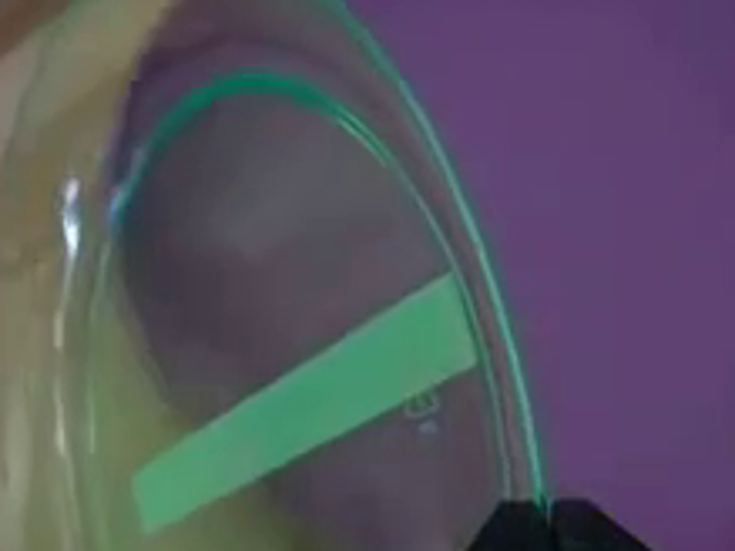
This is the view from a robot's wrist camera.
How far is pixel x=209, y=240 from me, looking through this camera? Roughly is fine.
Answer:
16 cm.
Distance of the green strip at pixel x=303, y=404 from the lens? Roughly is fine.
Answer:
15 cm.
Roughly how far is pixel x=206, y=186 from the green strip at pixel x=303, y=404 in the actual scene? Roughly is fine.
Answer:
3 cm.
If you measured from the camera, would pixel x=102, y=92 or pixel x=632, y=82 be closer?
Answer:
Pixel x=102, y=92.
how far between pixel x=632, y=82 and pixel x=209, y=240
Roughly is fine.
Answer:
16 cm.
